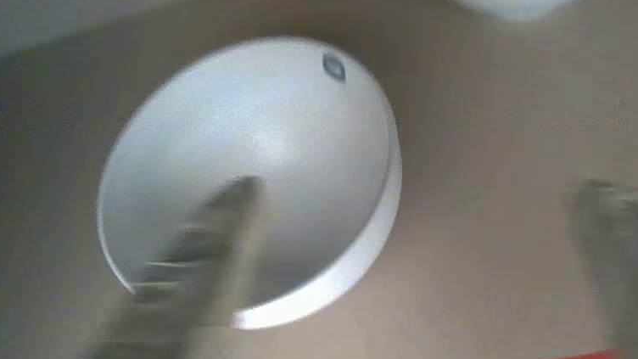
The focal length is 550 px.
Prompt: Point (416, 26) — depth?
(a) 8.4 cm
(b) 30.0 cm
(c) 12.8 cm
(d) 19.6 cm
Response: b

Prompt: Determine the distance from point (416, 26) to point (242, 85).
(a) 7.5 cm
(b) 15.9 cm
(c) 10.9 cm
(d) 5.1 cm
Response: c

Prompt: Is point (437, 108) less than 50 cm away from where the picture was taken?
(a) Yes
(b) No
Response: a

